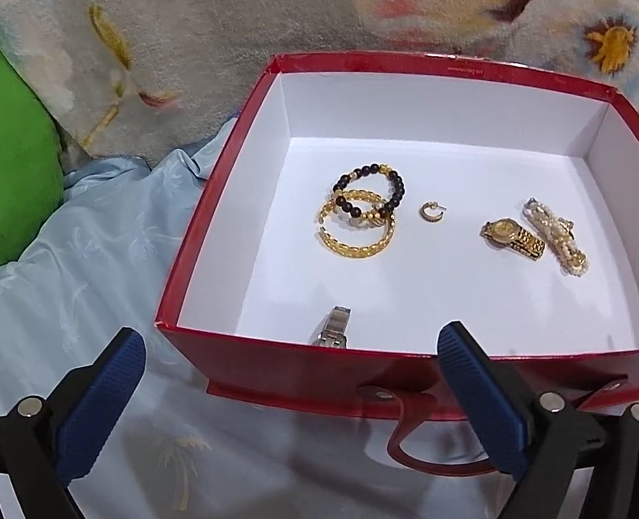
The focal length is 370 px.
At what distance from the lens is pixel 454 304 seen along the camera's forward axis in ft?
0.76

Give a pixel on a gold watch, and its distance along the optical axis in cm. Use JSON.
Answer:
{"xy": [513, 237], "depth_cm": 24.5}

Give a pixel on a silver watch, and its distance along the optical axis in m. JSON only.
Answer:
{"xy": [334, 325], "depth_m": 0.227}

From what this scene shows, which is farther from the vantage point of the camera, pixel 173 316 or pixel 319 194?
pixel 319 194

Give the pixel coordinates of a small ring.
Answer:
(431, 211)

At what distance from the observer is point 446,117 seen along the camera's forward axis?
11.74 inches

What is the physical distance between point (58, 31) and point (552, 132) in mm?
477

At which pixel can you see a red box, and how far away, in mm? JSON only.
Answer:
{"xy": [204, 215], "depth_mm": 180}

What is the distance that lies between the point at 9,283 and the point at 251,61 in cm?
31.1

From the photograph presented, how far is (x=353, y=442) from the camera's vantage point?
18.9 cm

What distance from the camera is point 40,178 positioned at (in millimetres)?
292

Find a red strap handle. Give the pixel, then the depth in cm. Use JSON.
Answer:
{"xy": [440, 468], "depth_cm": 14.2}

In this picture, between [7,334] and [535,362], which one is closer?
[535,362]

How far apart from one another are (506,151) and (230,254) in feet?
0.89

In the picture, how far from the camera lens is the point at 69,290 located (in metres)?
0.24

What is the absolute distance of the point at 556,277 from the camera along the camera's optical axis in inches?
9.27

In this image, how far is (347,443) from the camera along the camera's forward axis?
0.19 meters

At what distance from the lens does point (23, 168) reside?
27.2 centimetres

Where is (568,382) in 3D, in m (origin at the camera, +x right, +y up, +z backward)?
(0.118, -0.061, -0.139)

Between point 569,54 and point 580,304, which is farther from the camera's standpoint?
point 569,54

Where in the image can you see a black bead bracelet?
(370,190)

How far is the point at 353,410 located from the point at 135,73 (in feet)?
1.07

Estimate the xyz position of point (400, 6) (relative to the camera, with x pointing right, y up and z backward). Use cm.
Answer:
(6.9, 19.8, -23.8)
